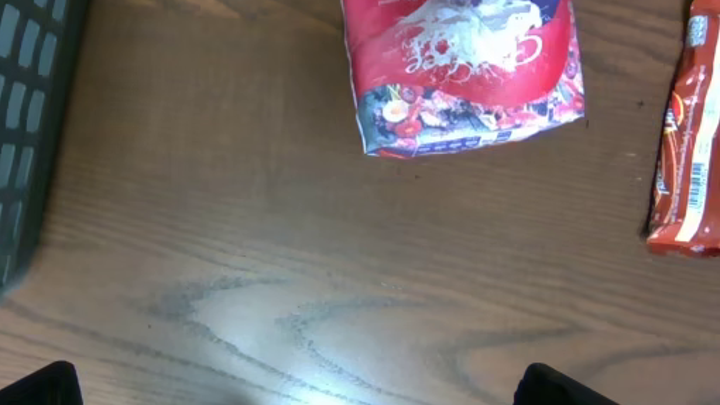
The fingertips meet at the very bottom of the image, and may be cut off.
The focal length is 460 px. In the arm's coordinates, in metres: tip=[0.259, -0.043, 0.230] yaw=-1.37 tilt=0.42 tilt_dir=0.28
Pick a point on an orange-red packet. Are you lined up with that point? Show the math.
Orange-red packet: at (693, 220)
Going straight down, the gripper lands at: (303, 262)
Offset right in the picture ≈ 0.268 m
Offset up in the picture ≈ 0.034 m
Picture right, in the arm's axes = (cos(yaw), sin(yaw)) = (cos(-1.37), sin(-1.37)) = (0.199, -0.980)
Picture up, in the arm's axes = (-sin(yaw), cos(yaw)) = (0.980, 0.199)
Move = offset right × picture right + offset up × picture up = 0.268 × (0.199, -0.980) + 0.034 × (0.980, 0.199) = (0.087, -0.256) m
Target = tip + move = (0.259, -0.043) + (0.087, -0.256) = (0.346, -0.299) m
Length of the move = √(0.087² + (-0.256)²) = 0.270 m
Lined up (within 0.02 m)? 0.270 ≥ 0.02, so no
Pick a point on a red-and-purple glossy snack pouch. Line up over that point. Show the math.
Red-and-purple glossy snack pouch: at (465, 48)
Going straight down, the gripper lands at: (303, 262)
Offset right in the picture ≈ 0.092 m
Offset up in the picture ≈ 0.132 m
Picture right, in the arm's axes = (cos(yaw), sin(yaw)) = (cos(-1.37), sin(-1.37)) = (0.199, -0.980)
Picture up, in the arm's axes = (-sin(yaw), cos(yaw)) = (0.980, 0.199)
Move = offset right × picture right + offset up × picture up = 0.092 × (0.199, -0.980) + 0.132 × (0.980, 0.199) = (0.148, -0.064) m
Target = tip + move = (0.259, -0.043) + (0.148, -0.064) = (0.407, -0.107) m
Length of the move = √(0.148² + (-0.064)²) = 0.161 m
Lined up already (within 0.02 m)? 0.161 ≥ 0.02, so no
